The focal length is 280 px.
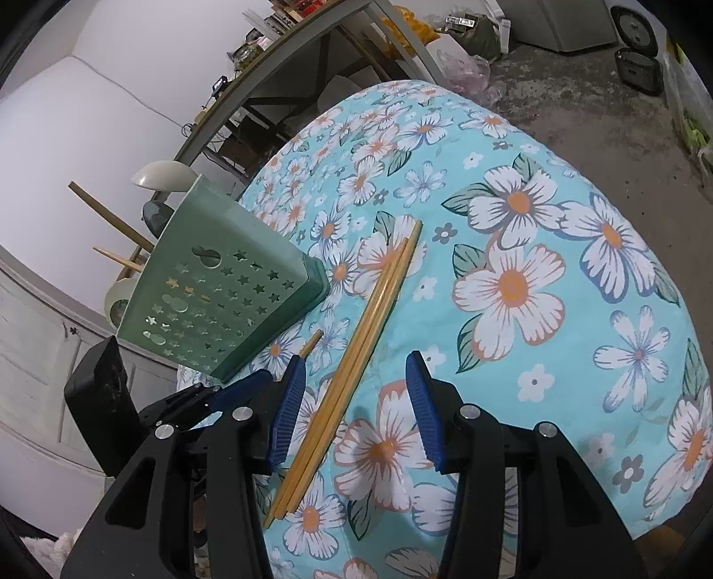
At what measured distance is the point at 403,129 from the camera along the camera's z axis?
264 millimetres

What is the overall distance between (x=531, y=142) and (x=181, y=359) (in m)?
0.398

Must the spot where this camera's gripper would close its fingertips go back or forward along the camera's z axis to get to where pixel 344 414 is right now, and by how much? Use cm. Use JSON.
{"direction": "forward", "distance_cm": 3.7}

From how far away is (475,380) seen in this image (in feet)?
0.410

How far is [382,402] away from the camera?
0.154 metres

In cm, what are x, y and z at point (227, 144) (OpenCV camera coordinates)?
(-75.8, -90.5, 134.7)

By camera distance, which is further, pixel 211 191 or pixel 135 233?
pixel 211 191

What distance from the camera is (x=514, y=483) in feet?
0.286

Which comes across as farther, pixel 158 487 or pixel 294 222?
pixel 294 222

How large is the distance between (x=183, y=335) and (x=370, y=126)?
341 mm

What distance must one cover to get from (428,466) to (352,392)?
0.070 m

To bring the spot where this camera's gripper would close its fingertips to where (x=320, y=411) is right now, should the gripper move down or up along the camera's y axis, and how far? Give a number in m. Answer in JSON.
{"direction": "down", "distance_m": 0.045}

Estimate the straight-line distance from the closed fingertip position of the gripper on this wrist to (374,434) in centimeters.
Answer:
5.1

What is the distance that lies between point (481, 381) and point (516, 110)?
1.266m

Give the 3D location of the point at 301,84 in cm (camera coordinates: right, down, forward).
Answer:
(-31.9, -128.8, 130.3)

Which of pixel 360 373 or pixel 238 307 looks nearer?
pixel 360 373

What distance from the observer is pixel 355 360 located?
6.99 inches

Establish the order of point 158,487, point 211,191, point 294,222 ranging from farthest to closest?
point 294,222, point 211,191, point 158,487

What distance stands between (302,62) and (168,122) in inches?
52.18

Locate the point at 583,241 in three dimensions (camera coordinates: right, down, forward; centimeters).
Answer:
(12.9, -3.0, 11.1)

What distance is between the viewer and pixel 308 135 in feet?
1.431

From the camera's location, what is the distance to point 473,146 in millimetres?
193

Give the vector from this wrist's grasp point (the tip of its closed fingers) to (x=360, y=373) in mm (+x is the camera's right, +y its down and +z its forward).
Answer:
(3, 15, 43)

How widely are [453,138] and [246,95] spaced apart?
2.310 feet

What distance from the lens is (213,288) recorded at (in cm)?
20.5

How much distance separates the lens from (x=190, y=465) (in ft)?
0.207

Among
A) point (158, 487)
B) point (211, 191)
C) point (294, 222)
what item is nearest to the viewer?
point (158, 487)
